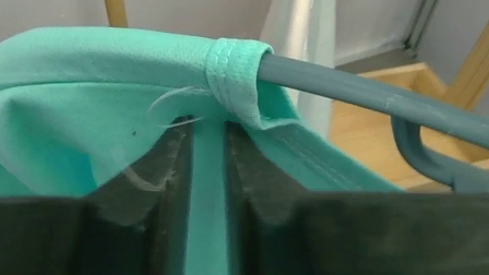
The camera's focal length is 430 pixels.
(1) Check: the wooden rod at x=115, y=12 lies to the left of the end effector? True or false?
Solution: True
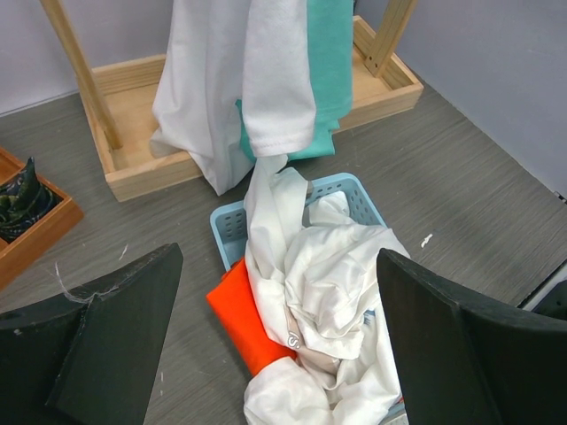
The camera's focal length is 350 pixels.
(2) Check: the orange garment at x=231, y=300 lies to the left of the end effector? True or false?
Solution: True
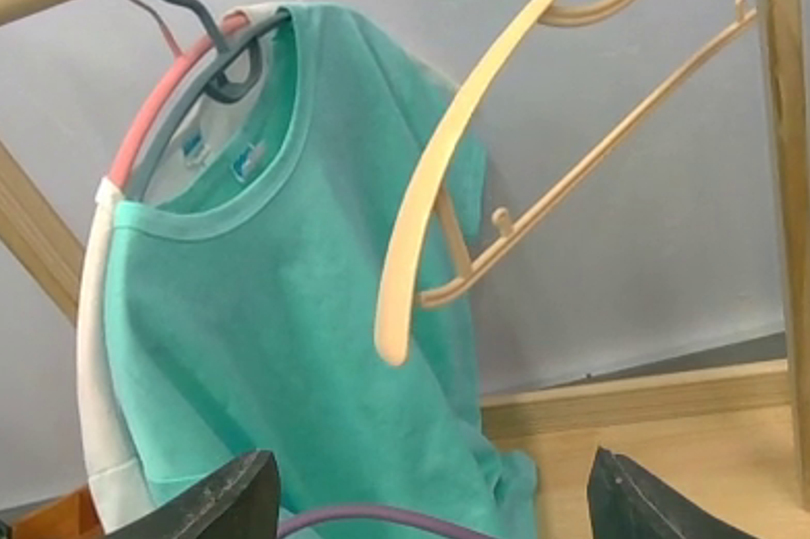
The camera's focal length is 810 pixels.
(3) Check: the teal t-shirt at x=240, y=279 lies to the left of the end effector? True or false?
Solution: True
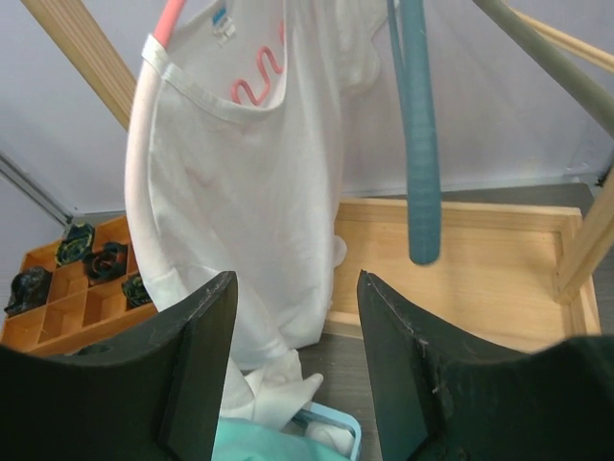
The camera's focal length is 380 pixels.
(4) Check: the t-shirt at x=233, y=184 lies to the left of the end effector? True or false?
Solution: True
